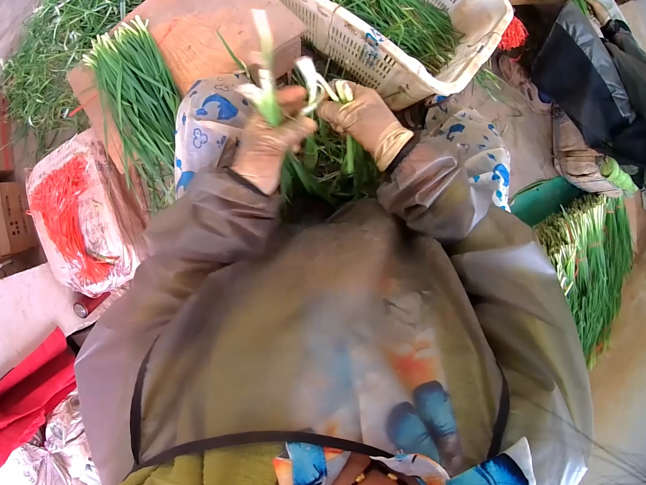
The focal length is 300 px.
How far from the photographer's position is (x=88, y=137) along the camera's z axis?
0.63m

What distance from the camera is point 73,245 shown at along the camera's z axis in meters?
0.64

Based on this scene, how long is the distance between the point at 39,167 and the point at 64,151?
140 mm

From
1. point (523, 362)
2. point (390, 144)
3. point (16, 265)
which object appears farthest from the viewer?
point (16, 265)

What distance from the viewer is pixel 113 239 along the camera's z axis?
2.217 ft

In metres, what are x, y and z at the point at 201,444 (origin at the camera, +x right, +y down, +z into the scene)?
(-0.067, 0.123, 0.138)

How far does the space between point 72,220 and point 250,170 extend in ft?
2.33

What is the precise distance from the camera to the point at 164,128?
1.650 ft

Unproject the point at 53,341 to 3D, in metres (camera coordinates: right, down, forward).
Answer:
(-0.782, 0.306, 0.578)

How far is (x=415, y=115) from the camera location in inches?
31.85

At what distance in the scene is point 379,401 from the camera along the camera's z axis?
0.555 ft

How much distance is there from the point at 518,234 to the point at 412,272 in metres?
0.16

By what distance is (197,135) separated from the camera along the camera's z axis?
368 mm

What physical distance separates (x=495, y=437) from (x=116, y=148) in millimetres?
747

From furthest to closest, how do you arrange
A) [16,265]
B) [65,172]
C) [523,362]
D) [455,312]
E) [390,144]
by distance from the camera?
1. [16,265]
2. [65,172]
3. [390,144]
4. [455,312]
5. [523,362]

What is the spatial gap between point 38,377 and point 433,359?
919 mm

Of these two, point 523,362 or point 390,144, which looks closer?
point 523,362

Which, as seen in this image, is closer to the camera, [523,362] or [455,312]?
[523,362]

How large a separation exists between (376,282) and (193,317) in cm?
16.8

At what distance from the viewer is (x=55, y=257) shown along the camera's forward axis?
0.67 meters

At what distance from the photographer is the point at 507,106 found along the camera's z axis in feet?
2.93

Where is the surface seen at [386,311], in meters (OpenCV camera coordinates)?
(0.057, 0.060, 0.254)
